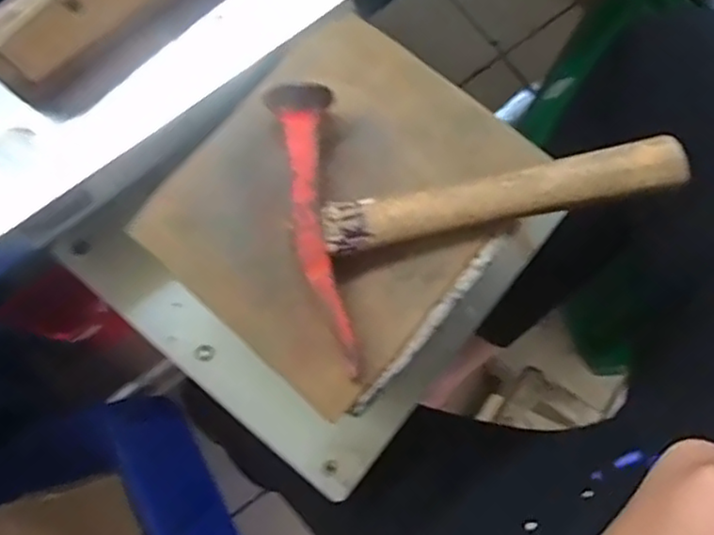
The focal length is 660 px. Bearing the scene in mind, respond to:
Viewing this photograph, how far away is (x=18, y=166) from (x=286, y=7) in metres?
0.193

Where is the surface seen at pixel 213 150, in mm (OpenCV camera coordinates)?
(-80, -65, 357)

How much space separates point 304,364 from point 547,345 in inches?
33.98

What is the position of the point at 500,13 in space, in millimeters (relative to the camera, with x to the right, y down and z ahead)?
(278, -493, 1254)

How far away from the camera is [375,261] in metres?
0.344

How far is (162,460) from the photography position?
0.963 meters

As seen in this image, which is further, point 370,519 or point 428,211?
point 370,519

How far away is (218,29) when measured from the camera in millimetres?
405

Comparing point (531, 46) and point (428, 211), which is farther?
point (531, 46)

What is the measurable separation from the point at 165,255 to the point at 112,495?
573 millimetres

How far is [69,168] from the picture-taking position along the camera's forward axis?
15.16 inches

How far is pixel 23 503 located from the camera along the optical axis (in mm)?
615

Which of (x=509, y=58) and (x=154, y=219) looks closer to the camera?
(x=154, y=219)

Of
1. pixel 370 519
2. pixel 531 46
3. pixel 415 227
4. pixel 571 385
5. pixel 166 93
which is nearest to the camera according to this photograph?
pixel 415 227

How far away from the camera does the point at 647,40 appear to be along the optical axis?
54.6 centimetres

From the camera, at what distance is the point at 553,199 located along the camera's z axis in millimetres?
339

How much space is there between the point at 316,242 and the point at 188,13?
21.2 cm

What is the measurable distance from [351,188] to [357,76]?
70 mm

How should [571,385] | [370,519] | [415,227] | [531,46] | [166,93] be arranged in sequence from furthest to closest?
[531,46] → [571,385] → [370,519] → [166,93] → [415,227]

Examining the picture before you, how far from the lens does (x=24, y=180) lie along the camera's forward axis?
0.384 m

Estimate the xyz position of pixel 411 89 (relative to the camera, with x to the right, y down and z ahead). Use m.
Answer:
(0.030, -0.101, 0.366)

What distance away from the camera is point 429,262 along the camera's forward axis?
0.345m

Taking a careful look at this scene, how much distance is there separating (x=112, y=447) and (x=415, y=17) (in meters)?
0.923
